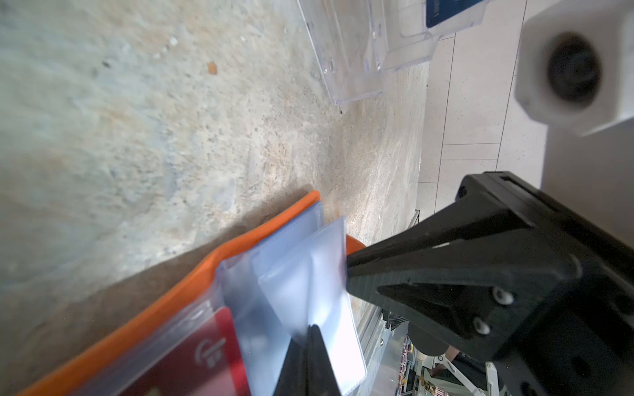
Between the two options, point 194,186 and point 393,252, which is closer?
point 194,186

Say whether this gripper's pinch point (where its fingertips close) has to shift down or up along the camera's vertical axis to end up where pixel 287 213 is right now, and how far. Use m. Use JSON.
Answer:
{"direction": "up", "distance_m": 0.050}

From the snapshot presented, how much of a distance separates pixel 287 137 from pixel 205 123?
0.043m

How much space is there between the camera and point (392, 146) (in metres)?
0.301

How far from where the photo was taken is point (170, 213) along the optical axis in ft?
0.217

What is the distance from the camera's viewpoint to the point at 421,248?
4.31 inches

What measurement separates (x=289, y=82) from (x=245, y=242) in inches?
2.88

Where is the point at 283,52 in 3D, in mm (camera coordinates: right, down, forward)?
(-10, -67, 99)

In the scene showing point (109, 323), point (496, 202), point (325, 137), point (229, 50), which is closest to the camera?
point (109, 323)

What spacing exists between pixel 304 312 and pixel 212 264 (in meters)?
0.049

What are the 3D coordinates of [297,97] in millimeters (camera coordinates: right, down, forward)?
(-4, -54, 112)

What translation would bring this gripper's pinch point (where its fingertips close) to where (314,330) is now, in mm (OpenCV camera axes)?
(4, -6, -6)

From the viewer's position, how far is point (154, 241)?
63 millimetres

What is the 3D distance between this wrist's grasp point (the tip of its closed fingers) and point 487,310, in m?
0.082

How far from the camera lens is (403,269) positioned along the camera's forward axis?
100 millimetres

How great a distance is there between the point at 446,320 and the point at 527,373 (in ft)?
0.105

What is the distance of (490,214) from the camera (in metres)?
0.103

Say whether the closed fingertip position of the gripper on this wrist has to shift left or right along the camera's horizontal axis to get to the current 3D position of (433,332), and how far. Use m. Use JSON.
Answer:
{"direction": "right", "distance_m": 0.067}

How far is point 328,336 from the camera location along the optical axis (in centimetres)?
11.9

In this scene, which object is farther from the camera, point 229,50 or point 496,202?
point 496,202

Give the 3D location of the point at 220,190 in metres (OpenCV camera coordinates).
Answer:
(-0.031, -0.007, 0.079)

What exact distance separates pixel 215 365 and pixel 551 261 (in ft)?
0.390

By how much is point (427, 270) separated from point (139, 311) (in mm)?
105

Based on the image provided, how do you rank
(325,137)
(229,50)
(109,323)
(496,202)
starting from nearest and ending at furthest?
(109,323) → (229,50) → (496,202) → (325,137)

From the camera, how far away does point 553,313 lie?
88 mm

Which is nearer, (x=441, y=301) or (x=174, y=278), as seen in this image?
(x=174, y=278)

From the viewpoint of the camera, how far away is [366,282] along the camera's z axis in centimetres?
11.0
